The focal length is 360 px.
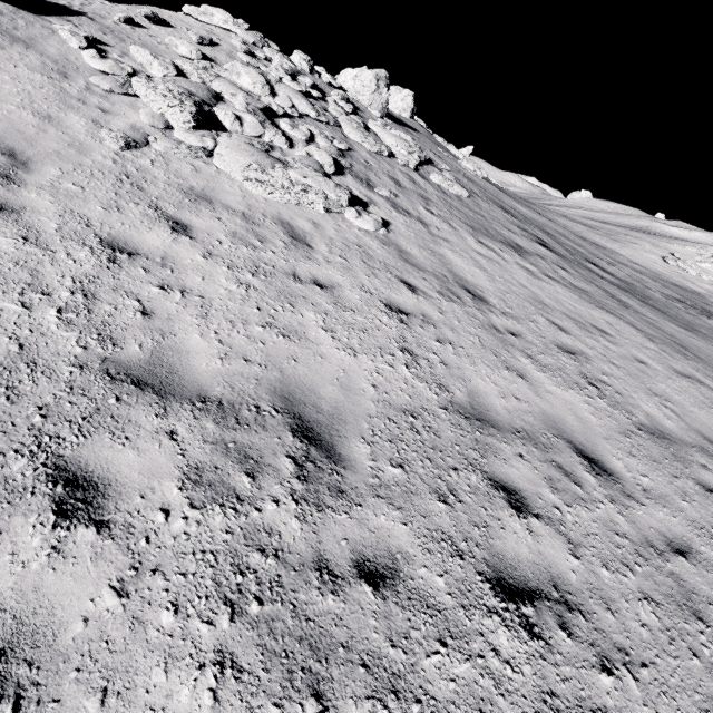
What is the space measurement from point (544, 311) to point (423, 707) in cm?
854

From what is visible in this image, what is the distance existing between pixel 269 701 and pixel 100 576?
132 centimetres

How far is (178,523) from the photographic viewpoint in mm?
2697

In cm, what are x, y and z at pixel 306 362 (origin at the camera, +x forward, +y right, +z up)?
(450, -63, -8)

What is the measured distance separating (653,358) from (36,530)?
12.1 meters

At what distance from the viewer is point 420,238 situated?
9430 mm

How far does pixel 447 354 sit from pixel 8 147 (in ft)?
23.6

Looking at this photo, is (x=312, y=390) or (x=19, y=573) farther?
(x=312, y=390)

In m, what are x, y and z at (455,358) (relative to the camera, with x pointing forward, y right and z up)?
(5.78, 1.60, -0.03)

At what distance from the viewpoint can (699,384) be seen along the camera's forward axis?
8.98m

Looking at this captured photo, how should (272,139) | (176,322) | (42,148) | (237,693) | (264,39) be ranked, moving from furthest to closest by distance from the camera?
(264,39) > (272,139) > (42,148) > (176,322) > (237,693)

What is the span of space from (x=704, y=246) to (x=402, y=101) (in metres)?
41.7

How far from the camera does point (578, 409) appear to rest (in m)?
6.09

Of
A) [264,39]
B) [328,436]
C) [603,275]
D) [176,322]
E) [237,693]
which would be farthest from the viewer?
[264,39]

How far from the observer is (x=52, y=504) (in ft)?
8.25

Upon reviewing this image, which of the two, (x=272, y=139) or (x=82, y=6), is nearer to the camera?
(x=272, y=139)

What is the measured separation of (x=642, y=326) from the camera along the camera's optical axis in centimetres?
1123

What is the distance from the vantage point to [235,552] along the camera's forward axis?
2.69 meters

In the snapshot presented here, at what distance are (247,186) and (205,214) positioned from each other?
164cm

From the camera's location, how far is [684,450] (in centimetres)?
626

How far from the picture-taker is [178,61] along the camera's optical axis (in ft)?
32.0

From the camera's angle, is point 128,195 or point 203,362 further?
point 128,195

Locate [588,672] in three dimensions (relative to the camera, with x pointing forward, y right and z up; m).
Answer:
(2.92, 1.91, -2.59)
